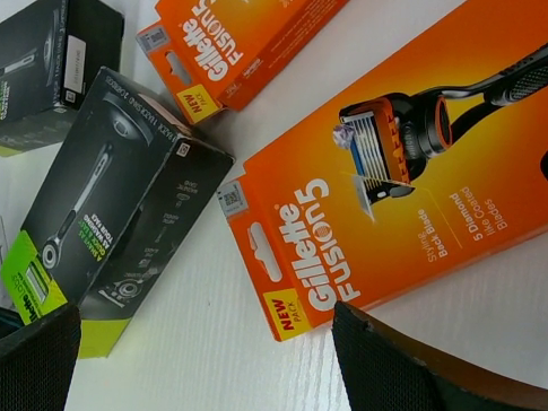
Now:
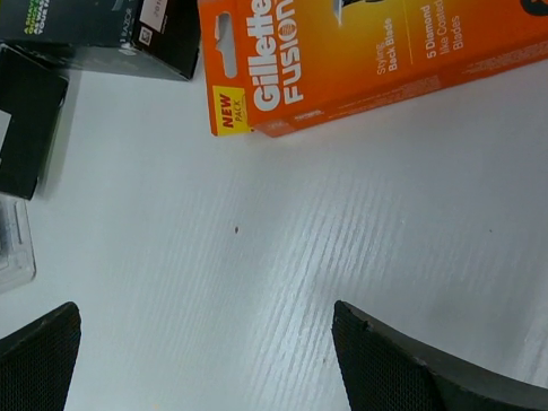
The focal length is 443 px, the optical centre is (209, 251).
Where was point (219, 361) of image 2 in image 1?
[146, 328]
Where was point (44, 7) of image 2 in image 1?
[3, 95]
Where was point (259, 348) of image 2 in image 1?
[170, 308]
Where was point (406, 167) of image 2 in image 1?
[241, 151]
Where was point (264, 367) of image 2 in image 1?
[175, 322]
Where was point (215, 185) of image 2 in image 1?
hidden
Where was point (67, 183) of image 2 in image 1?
hidden
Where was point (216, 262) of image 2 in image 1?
hidden
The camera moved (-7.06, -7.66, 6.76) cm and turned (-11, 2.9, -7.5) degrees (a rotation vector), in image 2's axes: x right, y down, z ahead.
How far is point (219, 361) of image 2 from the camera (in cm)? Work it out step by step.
Match in image 1: (146, 328)
Lens distortion: small
With the camera's turn undone = (146, 328) rotated by (11, -2.9, 7.5) degrees = (120, 232)
Parallax in y = 232 - 361 = -129 px
Pixels from centre = 232 - 251 = -19 px
Depth = (focal length * move down - pixels from centre * move ahead) / parallax = (443 * (-7.66) - (-19) * 6.76) / (-129) = (-3393.38 - (-128.44)) / (-129) = -3264.94 / (-129) = 25.3 cm
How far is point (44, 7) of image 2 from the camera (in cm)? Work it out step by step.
Match in image 1: (3, 95)
Lens distortion: small
With the camera's turn undone = (3, 95) rotated by (11, -2.9, 7.5) degrees = (-17, -46)
Parallax in x = -17 - 44 = -61 px
Pixels from centre = -17 - 209 = -226 px
Depth = (focal length * move right - pixels from centre * move ahead) / parallax = (443 * (-7.06) - (-226) * 6.76) / (-61) = (-3127.58 - (-1527.76)) / (-61) = -1599.82 / (-61) = 26.2 cm
